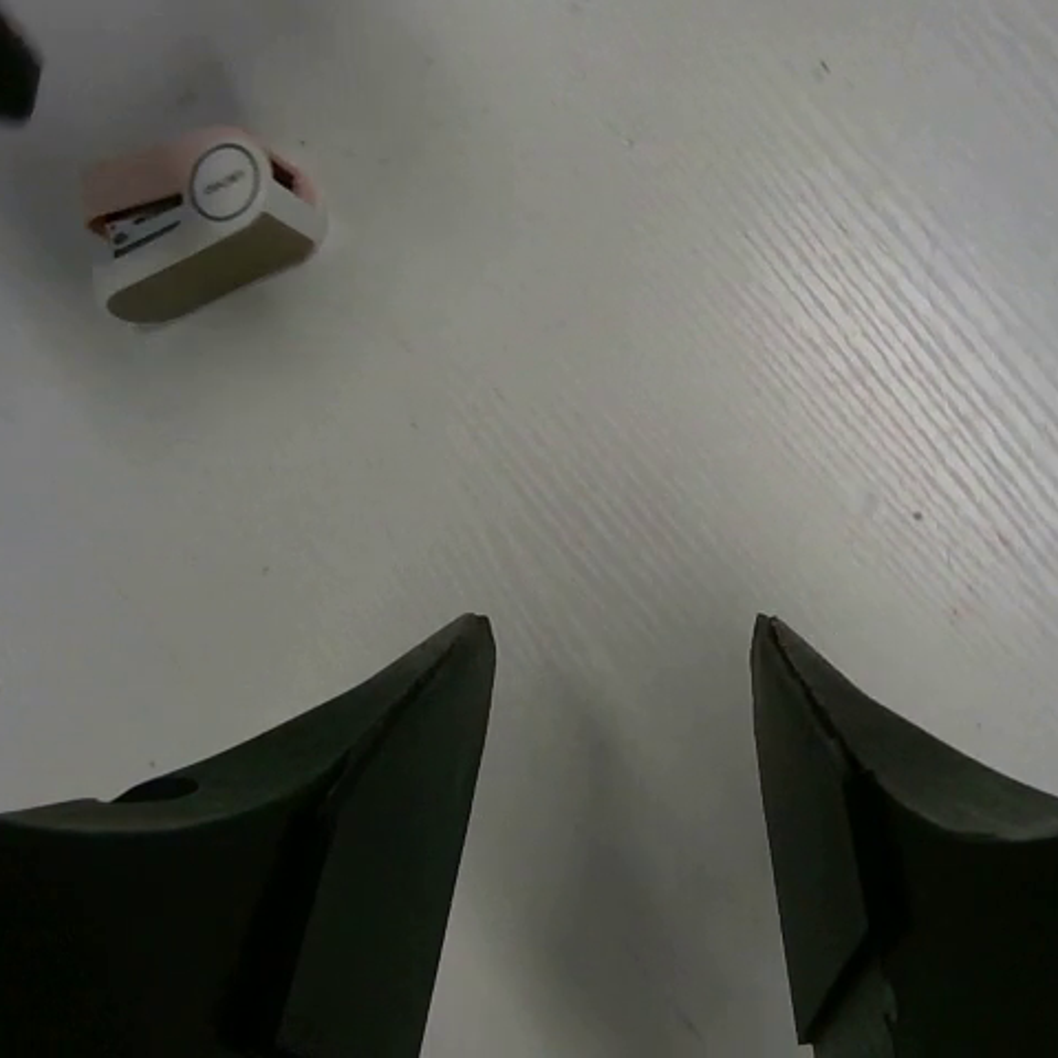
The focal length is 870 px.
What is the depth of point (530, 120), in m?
0.236
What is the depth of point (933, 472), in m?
0.215
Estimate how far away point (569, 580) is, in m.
0.232
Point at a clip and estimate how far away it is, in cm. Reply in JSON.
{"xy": [197, 219], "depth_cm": 22.7}
